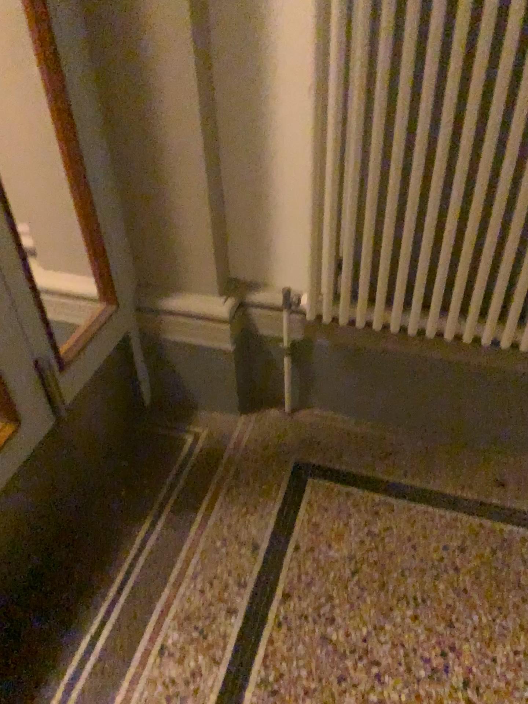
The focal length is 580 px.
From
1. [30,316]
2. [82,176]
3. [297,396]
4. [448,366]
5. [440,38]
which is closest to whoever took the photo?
[440,38]

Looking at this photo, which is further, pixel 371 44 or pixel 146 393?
pixel 146 393

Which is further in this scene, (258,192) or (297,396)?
(297,396)

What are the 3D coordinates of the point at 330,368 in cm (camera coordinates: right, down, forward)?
(21, 8, 183)

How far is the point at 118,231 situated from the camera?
158 centimetres

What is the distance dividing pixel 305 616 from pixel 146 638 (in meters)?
0.38

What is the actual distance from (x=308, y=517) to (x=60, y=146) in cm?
119

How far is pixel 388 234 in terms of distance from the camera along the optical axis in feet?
4.90

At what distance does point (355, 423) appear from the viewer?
6.12ft

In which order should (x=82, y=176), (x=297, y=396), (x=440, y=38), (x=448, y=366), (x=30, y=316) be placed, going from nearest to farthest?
(x=440, y=38)
(x=30, y=316)
(x=82, y=176)
(x=448, y=366)
(x=297, y=396)

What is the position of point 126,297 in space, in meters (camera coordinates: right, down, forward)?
(-0.39, -0.14, 1.69)

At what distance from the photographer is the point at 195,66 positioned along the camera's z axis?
1.32 m

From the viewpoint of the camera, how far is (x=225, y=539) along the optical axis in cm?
155

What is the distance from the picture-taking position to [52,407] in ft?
4.66

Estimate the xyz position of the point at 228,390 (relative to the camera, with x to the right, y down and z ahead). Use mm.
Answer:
(-111, 148, 1881)

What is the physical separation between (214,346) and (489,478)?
89 centimetres

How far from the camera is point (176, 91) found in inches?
53.6

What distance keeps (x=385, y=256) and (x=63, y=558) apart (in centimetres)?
115

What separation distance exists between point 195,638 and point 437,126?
1257mm

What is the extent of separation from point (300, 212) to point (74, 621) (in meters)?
1.18

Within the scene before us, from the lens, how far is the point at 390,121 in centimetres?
125

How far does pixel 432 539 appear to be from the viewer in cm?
153

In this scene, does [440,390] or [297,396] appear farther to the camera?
[297,396]
